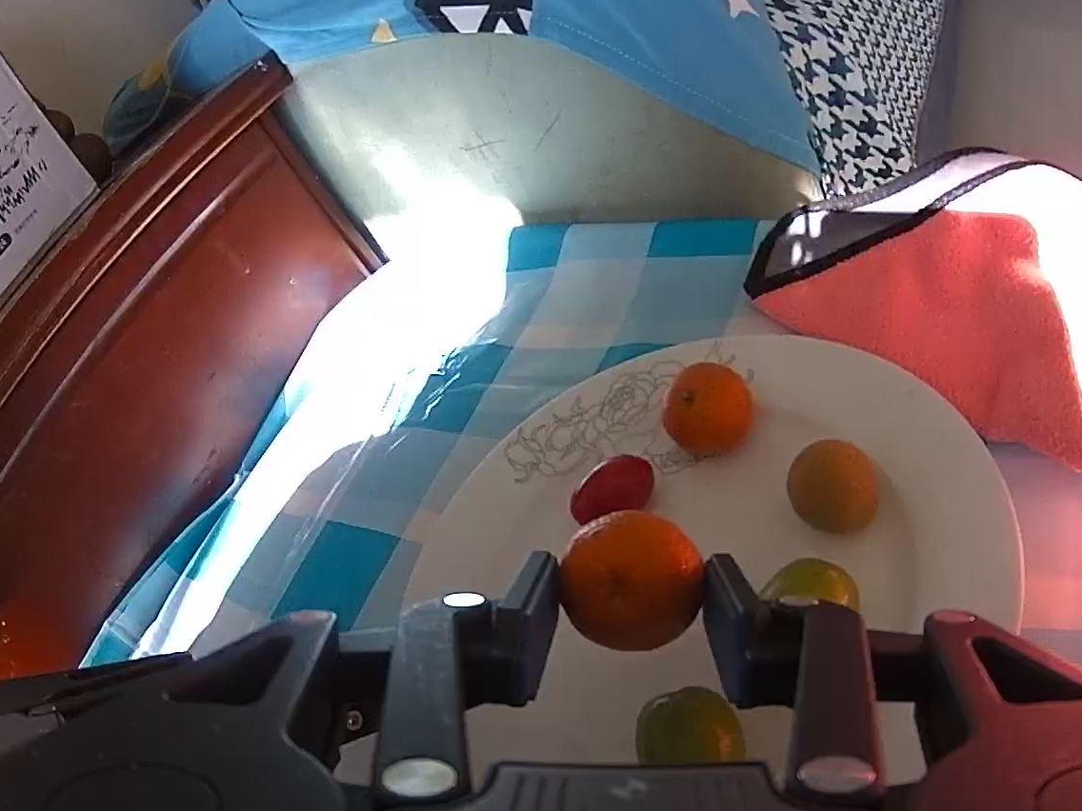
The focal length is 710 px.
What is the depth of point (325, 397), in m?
0.402
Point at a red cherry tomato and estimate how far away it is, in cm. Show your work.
Location: (613, 487)
Endpoints: (570, 498), (655, 475)
Apparent span = √((655 - 570)² + (498 - 475)²) = 88 px
Real span ≈ 3.0 cm
Distance = focal length × real span / apparent span = 710 × 3.0 / 88 = 24.2 cm
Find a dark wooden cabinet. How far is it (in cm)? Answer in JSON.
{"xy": [113, 354], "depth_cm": 32.6}
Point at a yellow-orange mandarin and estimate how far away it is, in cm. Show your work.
Location: (832, 484)
Endpoints: (788, 478), (880, 494)
Apparent span = √((880 - 788)² + (494 - 478)²) = 93 px
Real span ≈ 2.8 cm
Distance = focal length × real span / apparent span = 710 × 2.8 / 93 = 21.4 cm
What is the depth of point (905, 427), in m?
0.213
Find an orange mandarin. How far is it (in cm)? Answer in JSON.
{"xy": [632, 578], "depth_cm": 13.3}
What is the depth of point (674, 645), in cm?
20.5
